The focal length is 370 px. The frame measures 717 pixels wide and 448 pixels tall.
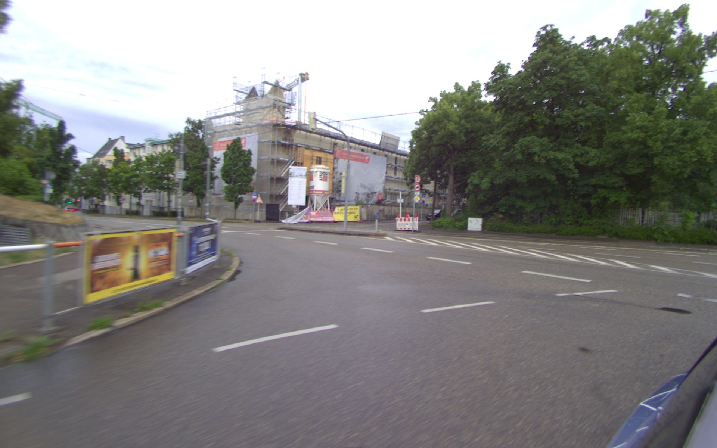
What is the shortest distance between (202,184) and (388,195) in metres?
30.1

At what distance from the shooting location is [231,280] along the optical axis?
304 inches

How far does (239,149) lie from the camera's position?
136 ft

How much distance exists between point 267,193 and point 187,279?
40.3 m

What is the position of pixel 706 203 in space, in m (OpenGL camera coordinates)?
(20.94, 0.91, -22.02)

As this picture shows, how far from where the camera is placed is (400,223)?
29.5 metres

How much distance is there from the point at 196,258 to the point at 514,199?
26.3m

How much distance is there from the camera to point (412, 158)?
34827 mm

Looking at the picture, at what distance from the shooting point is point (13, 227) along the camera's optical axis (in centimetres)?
891

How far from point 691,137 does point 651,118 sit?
7.14 ft

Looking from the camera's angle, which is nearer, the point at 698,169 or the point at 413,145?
the point at 698,169

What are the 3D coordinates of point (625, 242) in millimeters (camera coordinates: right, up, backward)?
(15023, -1191, -20506)

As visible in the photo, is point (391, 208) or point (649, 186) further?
point (391, 208)

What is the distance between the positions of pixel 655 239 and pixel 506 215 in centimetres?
964

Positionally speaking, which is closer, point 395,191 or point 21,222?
point 21,222

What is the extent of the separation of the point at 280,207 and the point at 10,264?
112 ft

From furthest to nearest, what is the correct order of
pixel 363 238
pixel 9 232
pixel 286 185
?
1. pixel 286 185
2. pixel 363 238
3. pixel 9 232

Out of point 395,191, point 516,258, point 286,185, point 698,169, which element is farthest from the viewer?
point 395,191

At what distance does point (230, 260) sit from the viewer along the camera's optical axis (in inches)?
382

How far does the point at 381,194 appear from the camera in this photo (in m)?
60.4

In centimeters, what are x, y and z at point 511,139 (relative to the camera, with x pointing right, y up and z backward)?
(1378, 678, -3237)

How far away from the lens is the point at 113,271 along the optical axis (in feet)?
16.8

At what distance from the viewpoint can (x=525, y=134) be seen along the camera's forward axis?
88.1ft
